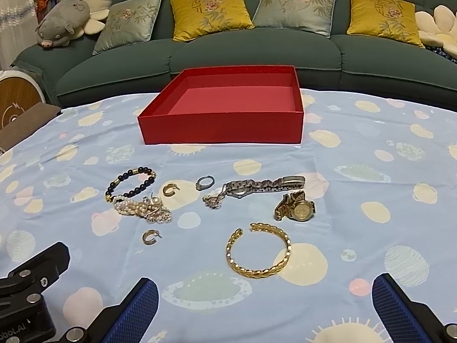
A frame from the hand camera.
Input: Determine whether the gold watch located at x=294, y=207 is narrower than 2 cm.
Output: no
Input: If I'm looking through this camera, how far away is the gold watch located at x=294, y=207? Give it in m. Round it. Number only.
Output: 0.27
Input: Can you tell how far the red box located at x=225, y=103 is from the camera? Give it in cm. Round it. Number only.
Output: 47
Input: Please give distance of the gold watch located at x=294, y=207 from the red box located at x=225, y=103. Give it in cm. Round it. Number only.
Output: 30
